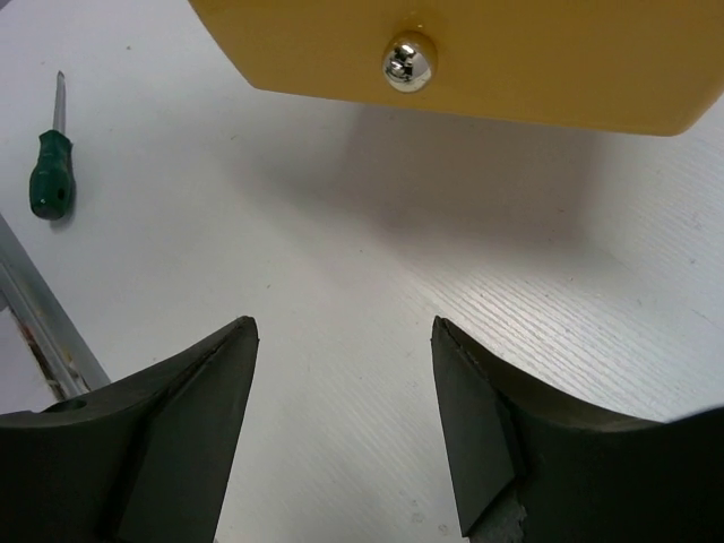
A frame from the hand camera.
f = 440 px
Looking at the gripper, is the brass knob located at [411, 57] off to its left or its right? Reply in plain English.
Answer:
Relative to the gripper, the brass knob located at [411, 57] is on the right.
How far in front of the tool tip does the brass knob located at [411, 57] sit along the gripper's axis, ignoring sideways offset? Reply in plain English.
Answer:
The gripper's remaining advance to be level with the brass knob located at [411, 57] is 3.8in.
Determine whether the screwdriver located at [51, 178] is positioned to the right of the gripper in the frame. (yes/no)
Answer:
No.
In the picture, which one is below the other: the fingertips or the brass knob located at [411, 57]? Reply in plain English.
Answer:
The fingertips appear below the brass knob located at [411, 57] in the picture.
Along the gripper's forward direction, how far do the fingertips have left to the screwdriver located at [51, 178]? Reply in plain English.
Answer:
For the fingertips to be even with the screwdriver located at [51, 178], the arm must advance 9.2in.
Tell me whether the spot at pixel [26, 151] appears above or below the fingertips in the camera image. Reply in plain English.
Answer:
In the camera image, the spot at pixel [26, 151] is above the fingertips.
